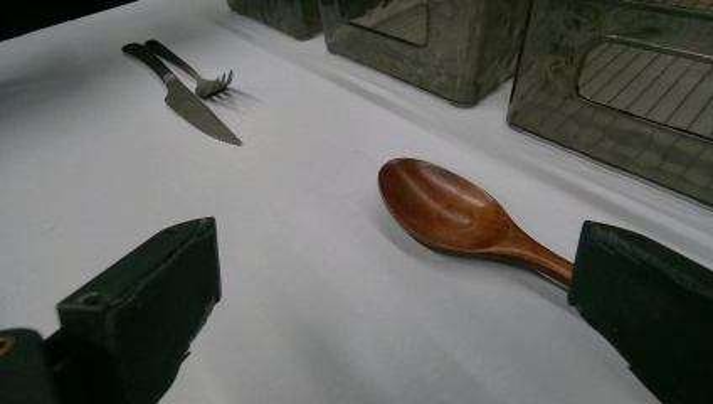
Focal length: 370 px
**Please tell me the depth of the brown wooden spoon seen at (446, 209) as seen from the camera. Measure in cm.**
About 16.3 cm.

**depth of the surface at (422, 364)
Measure in cm.**
About 13.1 cm.

**How far does the camera sit from the surface at (643, 214)? Measure in cm.**
About 16.4 cm.

